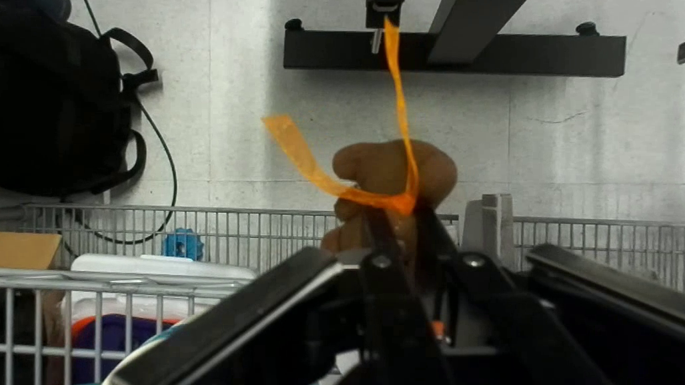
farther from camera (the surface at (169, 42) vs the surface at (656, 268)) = surface at (169, 42)
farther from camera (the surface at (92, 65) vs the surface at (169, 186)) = surface at (169, 186)
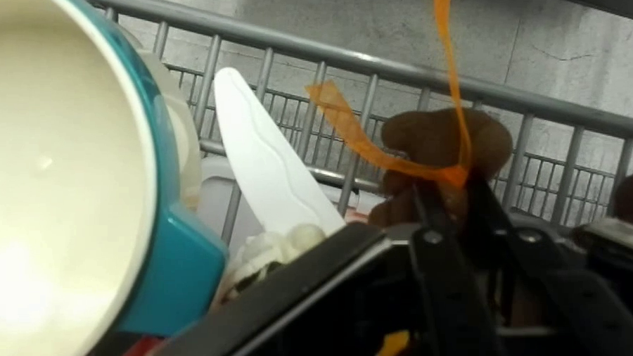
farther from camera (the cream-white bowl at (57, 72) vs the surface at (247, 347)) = cream-white bowl at (57, 72)
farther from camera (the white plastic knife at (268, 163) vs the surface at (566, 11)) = surface at (566, 11)
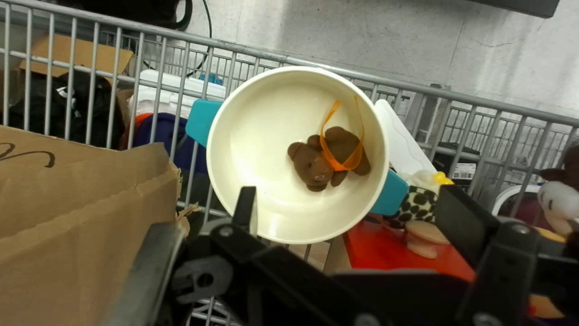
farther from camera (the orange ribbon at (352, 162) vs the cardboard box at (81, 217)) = orange ribbon
